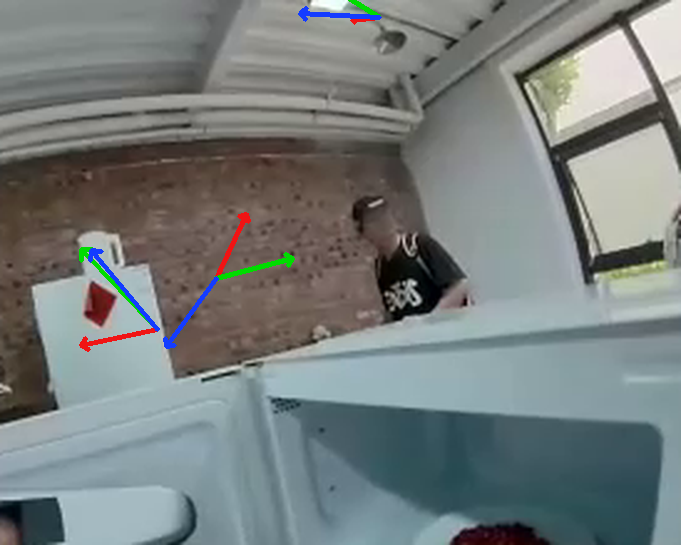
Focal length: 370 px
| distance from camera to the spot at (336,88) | 10 feet. |
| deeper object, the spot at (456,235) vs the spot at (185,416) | The spot at (456,235). |
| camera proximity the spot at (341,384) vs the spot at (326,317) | The spot at (341,384). |
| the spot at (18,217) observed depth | 5 feet. |
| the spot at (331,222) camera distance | 9 feet. |
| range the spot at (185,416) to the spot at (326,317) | 7 feet. |
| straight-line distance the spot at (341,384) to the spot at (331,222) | 8 feet. |
